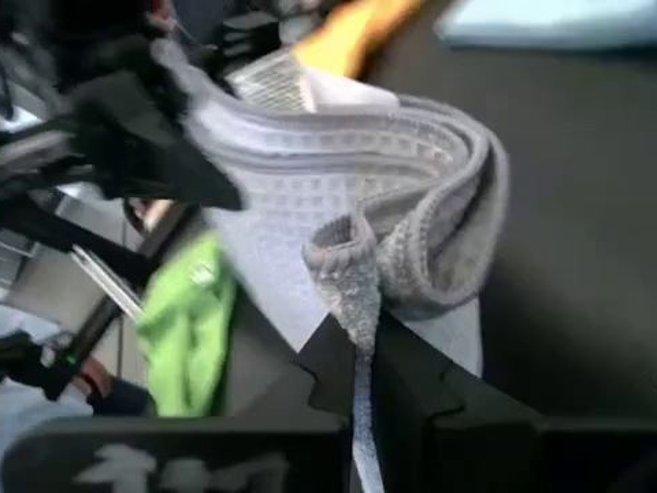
From the lens, pixel x=401, y=384 is about 7.0 cm away.
Of pixel x=511, y=62 and pixel x=650, y=278, the one in front from the camera's view is pixel x=650, y=278.
The 3D distance between pixel x=401, y=384 and pixel x=459, y=32 comes to 37.1 cm.
